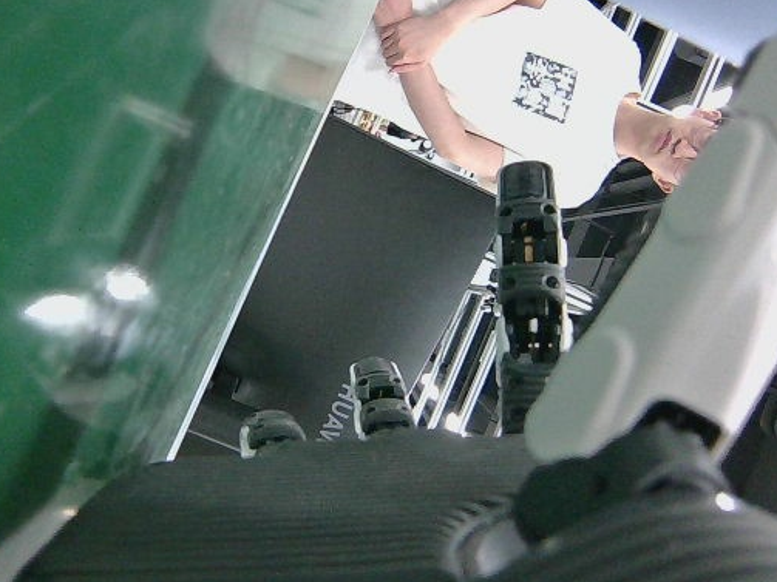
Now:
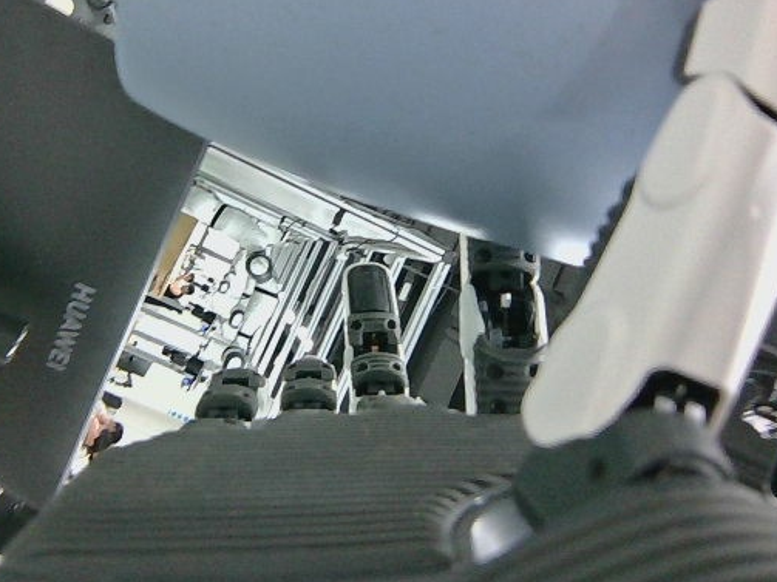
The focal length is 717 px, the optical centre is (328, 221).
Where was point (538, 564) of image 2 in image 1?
on the gripper
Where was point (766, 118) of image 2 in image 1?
moved
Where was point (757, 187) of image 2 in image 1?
moved
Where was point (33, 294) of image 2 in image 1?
[297, 392]
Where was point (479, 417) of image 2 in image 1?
on the gripper
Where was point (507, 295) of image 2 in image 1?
moved
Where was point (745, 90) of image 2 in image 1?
moved
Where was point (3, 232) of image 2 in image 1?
[270, 331]
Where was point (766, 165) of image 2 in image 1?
moved
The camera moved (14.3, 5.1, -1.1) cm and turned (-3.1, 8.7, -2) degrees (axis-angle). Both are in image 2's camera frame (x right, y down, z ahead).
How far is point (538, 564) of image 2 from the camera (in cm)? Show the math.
Match in image 1: it moves with the camera, so can't triangulate
Estimated depth ≈ 6.3 cm
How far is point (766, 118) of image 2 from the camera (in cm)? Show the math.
Match in image 1: it moved, so can't triangulate
Estimated depth ≈ 7.3 cm
